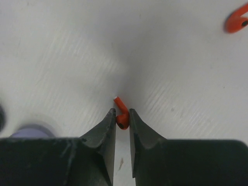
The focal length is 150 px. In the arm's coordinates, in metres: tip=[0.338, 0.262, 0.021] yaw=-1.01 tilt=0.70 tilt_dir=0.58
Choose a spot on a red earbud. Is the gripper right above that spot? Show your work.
Red earbud: pixel (123, 117)
Where the gripper would land: (123, 111)
Error right in the image ≈ 0.000 m
Error up in the image ≈ -0.004 m
Image right, in the arm's axes = (cos(yaw), sin(yaw)) = (cos(-1.01), sin(-1.01)) = (0.532, -0.847)
Image up, in the arm's axes = (-sin(yaw), cos(yaw)) = (0.847, 0.532)
Move = error right · image right + error up · image up = 0.000 · (0.532, -0.847) + (-0.004) · (0.847, 0.532) = (-0.003, -0.002) m
Target = tip + move = (0.338, 0.262) + (-0.003, -0.002) = (0.335, 0.260) m
Distance to move = √((-0.003)² + (-0.002)²) = 0.004 m
Lined up (within 0.02 m)? 0.004 < 0.02, so yes
